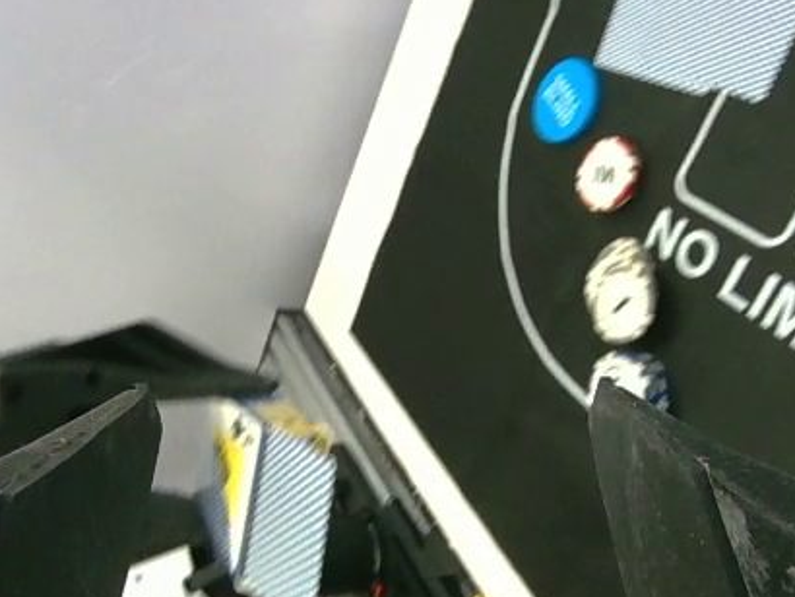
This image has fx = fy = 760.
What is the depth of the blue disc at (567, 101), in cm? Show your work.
Actual size ≈ 5.3 cm
Edge pixels: (567, 59), (567, 142)
Size in the image = 142 - 59 = 83 px
Depth = focal length * actual size / size in the image = 760 * 5.3 / 83 = 48.5 cm
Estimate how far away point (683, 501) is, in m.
0.101
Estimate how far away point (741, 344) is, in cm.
35.7
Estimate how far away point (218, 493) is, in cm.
33.4
